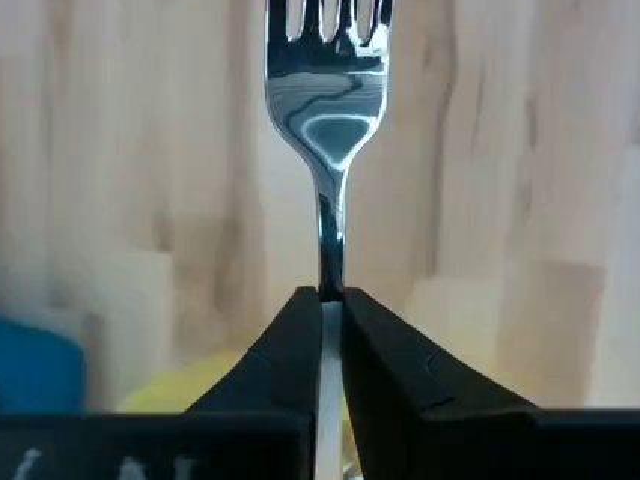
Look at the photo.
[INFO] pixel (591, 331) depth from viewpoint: 24.5 cm
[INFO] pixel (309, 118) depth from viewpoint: 10.0 cm
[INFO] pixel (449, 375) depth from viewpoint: 7.0 cm
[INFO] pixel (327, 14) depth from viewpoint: 9.8 cm
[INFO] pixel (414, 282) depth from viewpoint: 25.7 cm
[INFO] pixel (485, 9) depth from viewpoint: 23.2 cm
